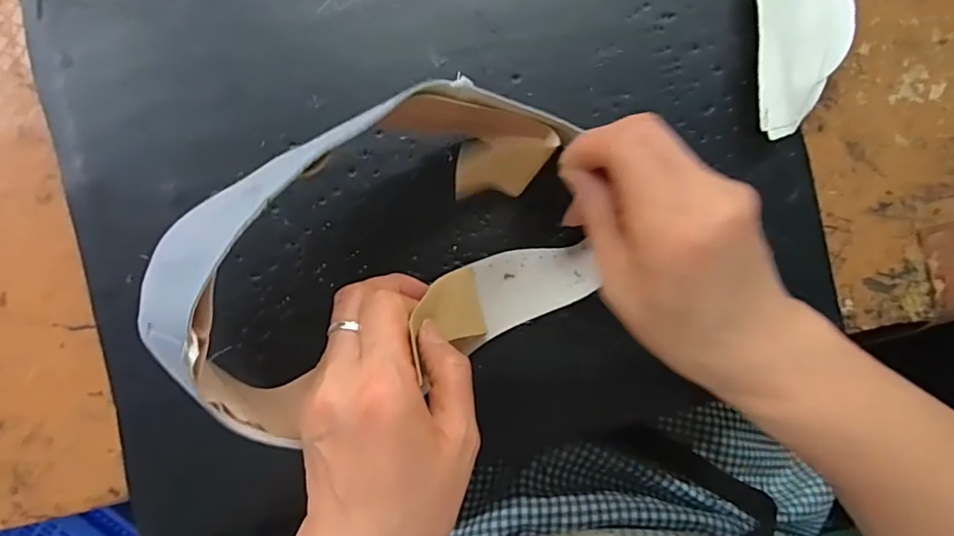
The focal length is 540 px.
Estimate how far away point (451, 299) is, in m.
0.198
